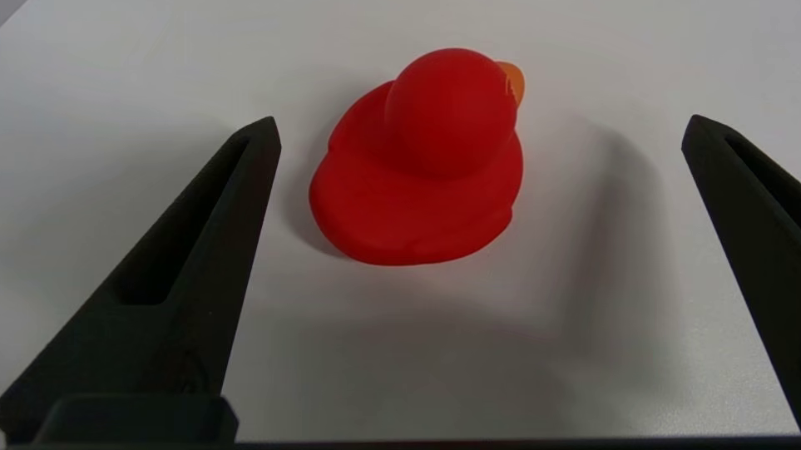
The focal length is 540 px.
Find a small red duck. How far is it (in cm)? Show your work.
Location: (416, 182)
Endpoints: (415, 264), (417, 59)
Size in the image = sqrt((417 - 415)**2 + (264 - 59)**2) = 205 px
True size ~ 4.4 cm
Distance = focal length * true size / size in the image = 540 * 4.4 / 205 = 11.6 cm
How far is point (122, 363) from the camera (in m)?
0.064
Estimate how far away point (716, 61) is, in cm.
15.1
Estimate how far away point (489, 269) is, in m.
0.131
